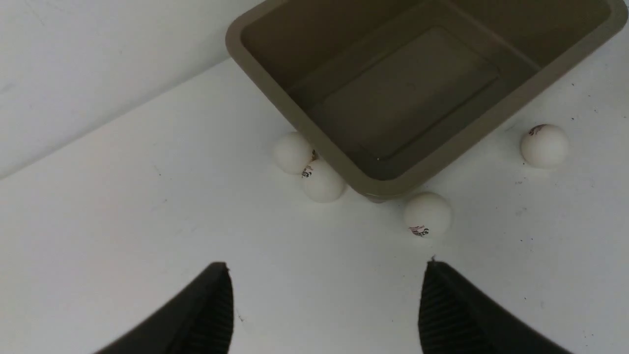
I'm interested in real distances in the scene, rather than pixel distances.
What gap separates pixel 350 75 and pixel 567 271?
0.28 meters

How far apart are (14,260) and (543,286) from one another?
475mm

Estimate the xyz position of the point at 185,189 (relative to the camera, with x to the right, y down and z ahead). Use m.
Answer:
(-0.129, 0.007, 0.440)

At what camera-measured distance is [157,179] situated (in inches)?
17.62

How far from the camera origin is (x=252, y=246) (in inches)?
16.01

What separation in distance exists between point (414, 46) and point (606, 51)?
209 millimetres

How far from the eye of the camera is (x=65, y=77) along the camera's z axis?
412mm

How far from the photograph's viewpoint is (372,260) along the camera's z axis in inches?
15.45

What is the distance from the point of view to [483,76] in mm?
478

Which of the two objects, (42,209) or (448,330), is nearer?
(448,330)

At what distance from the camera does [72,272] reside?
40.6cm

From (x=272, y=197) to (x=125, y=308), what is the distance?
0.16 meters

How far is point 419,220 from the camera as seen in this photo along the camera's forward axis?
0.37 metres

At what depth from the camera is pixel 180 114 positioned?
487 mm

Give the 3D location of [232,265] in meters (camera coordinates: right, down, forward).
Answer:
(-0.076, 0.075, 0.399)

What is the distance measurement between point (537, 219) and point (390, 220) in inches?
5.15

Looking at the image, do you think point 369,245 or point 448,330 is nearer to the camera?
point 448,330

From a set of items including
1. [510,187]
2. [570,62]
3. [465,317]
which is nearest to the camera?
[465,317]

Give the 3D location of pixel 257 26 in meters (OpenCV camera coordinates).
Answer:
(-0.053, -0.140, 0.399)

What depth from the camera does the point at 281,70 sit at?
452mm

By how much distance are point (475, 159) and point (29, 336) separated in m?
0.43

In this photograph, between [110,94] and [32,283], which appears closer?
[32,283]

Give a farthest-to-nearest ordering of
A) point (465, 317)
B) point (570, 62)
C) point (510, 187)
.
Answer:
point (510, 187)
point (570, 62)
point (465, 317)
